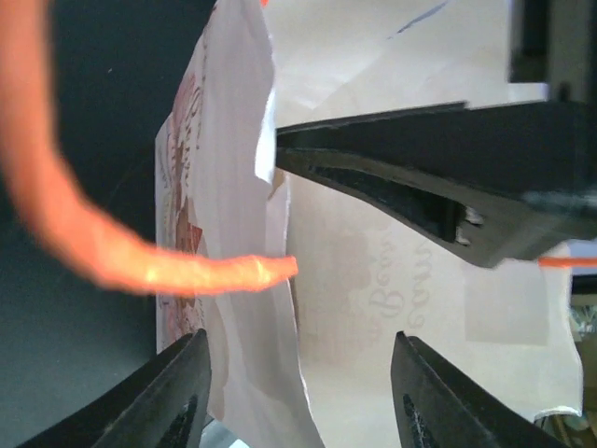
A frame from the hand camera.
| real distance point column 191, row 416 to point column 111, row 375 | 25.1 centimetres |
| real distance point column 78, row 108 to point column 98, row 133 | 2.4 centimetres |
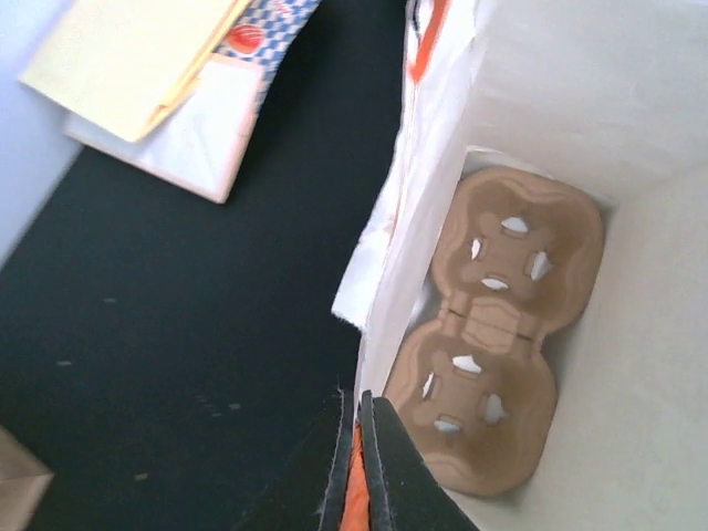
| real distance point column 138, row 153 to point column 186, row 316 | 20.7 centimetres |
| real distance point column 573, row 185 to point column 349, row 113 | 24.4 centimetres |
